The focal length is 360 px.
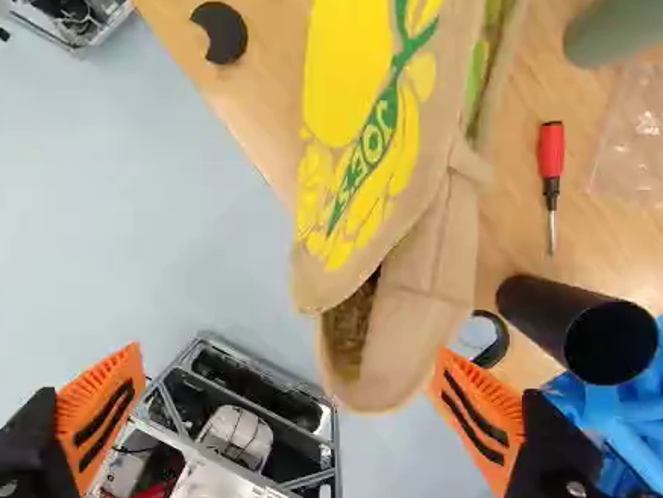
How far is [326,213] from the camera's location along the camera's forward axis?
39.5 centimetres

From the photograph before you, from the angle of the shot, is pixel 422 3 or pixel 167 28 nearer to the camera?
pixel 422 3

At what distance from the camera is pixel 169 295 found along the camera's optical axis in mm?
1265

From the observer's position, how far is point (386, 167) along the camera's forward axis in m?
0.297

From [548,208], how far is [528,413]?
0.480 metres

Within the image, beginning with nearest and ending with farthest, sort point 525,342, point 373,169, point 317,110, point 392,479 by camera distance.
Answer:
point 373,169 < point 317,110 < point 525,342 < point 392,479

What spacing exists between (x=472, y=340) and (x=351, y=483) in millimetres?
723

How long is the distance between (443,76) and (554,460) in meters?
0.219

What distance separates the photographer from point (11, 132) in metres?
1.168

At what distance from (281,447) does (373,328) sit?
84.7 cm

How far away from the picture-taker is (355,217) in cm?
31.4

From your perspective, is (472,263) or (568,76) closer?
(472,263)

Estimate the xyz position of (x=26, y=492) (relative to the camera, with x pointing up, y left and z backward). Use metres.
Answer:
(-0.069, 0.087, -0.087)

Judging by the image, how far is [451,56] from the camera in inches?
9.57

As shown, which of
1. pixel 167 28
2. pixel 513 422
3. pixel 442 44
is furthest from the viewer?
pixel 167 28

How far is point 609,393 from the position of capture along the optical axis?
0.932 meters

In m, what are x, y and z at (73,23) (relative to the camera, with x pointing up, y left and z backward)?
(0.661, 0.755, -1.016)

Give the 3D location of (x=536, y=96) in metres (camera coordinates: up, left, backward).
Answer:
(0.193, -0.259, -0.515)

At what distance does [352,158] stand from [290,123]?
0.184 metres

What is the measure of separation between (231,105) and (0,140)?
1.238 metres

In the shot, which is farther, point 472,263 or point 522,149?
point 522,149

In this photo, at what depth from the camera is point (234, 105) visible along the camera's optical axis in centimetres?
50.9

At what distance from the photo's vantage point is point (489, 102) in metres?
0.390
